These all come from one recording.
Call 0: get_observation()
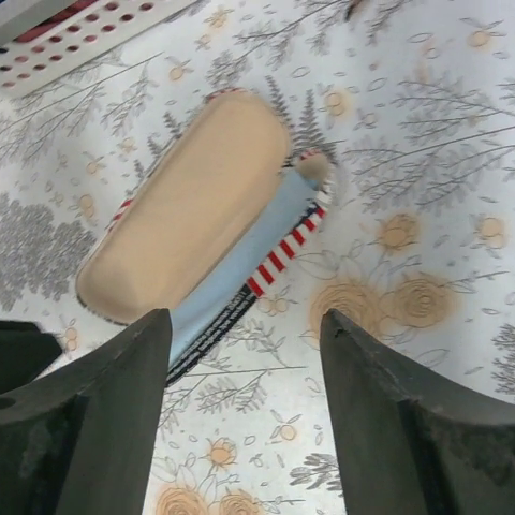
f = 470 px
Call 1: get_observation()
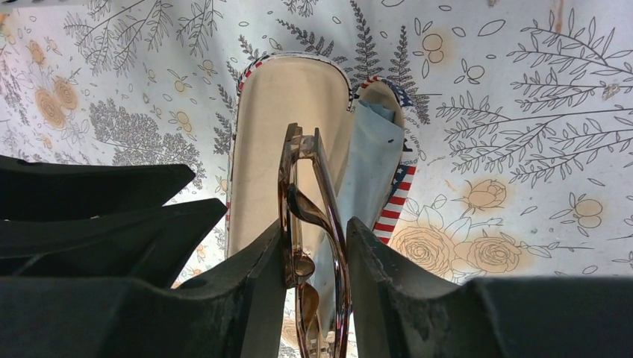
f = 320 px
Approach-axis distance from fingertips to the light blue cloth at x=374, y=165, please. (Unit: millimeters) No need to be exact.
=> Along the tool axis, the light blue cloth at x=374, y=165 sits beyond the tool tip by 13 millimeters.
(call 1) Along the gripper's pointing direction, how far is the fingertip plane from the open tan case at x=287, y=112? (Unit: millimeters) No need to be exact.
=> Counting only the direction the gripper points, the open tan case at x=287, y=112 is ahead of the jaw tips by 47 millimeters.
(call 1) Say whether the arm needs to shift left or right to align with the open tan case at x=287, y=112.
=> To line up with the open tan case at x=287, y=112, the gripper must shift left.
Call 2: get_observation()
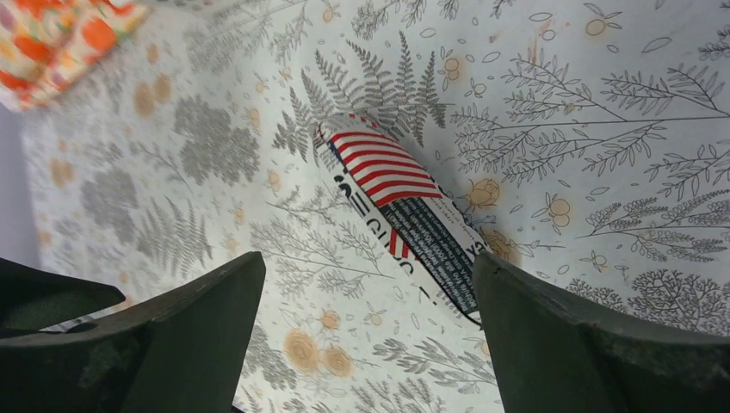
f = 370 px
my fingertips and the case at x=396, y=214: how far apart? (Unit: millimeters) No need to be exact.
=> From the fingertips, the distance to the case at x=396, y=214 comes to 60 millimeters.
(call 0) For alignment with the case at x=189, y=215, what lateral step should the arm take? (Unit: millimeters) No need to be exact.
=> I need to move sideways to line up with the case at x=189, y=215, and the move is 33 millimeters left.
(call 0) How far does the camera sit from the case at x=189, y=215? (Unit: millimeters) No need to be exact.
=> From the lens, the case at x=189, y=215 is about 275 millimeters away.
